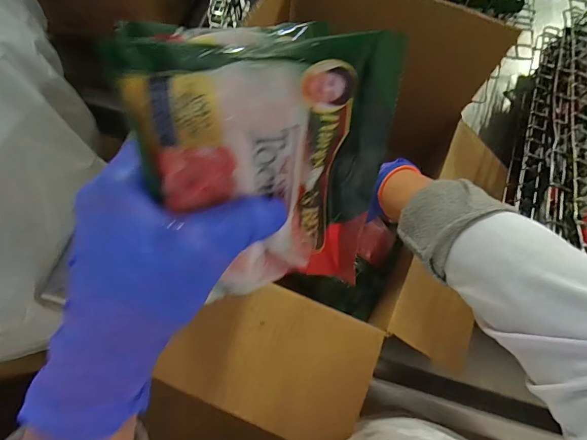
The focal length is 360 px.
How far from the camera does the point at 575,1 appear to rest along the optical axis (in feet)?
1.705

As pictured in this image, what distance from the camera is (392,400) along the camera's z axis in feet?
1.552

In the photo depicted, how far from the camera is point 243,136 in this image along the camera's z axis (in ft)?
0.502

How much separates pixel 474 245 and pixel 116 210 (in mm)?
228

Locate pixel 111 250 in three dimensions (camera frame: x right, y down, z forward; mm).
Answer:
(-81, 13, 160)

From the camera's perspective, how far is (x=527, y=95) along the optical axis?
1.816 feet

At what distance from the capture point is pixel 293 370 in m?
0.348

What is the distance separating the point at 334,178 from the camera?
19.7cm

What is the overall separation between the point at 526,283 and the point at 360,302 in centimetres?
27.0

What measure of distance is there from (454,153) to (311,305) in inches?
10.45

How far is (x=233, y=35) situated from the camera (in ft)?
0.692

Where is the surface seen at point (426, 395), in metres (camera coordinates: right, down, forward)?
(0.174, 0.229, 0.467)

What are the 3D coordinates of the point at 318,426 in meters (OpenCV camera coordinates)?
(0.023, 0.191, 0.331)

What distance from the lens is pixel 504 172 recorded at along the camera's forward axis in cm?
50.3

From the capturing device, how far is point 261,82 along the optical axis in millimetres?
147

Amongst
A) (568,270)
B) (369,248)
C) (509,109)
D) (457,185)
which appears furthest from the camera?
(509,109)

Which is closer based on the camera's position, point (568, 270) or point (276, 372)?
point (568, 270)

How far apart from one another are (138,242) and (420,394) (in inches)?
17.63

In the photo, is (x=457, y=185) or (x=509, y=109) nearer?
(x=457, y=185)

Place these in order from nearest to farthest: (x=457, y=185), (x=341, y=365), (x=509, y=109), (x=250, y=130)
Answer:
(x=250, y=130)
(x=457, y=185)
(x=341, y=365)
(x=509, y=109)

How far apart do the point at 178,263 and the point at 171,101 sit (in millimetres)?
67

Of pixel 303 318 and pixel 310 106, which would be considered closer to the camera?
pixel 310 106

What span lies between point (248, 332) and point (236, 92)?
0.900 ft
